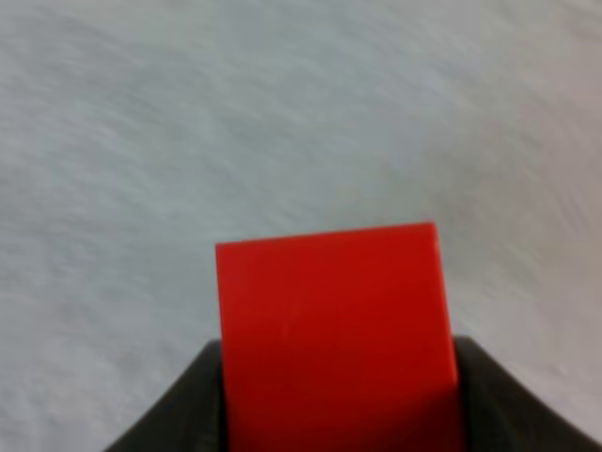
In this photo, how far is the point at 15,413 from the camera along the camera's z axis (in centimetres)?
33.4

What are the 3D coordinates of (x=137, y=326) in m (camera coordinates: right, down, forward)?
(-0.099, 0.053, 0.336)

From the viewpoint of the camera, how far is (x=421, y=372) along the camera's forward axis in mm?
106

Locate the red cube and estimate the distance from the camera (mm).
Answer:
(334, 333), 108 mm

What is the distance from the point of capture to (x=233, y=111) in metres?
0.349

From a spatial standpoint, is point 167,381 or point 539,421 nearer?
point 539,421

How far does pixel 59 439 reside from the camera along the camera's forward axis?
0.331 m

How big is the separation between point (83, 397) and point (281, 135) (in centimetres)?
19.2

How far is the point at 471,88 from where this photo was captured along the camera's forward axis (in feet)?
1.125

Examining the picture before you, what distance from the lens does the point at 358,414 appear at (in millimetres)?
106

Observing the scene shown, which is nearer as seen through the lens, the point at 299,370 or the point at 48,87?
the point at 299,370

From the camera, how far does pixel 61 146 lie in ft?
1.154

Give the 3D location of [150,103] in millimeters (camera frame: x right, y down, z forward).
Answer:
(-96, -81, 352)

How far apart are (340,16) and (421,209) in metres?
0.129

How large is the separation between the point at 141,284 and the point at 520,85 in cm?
25.3

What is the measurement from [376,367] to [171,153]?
0.885 ft

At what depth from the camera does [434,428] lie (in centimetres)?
10.4

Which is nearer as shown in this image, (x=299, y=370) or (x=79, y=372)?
(x=299, y=370)
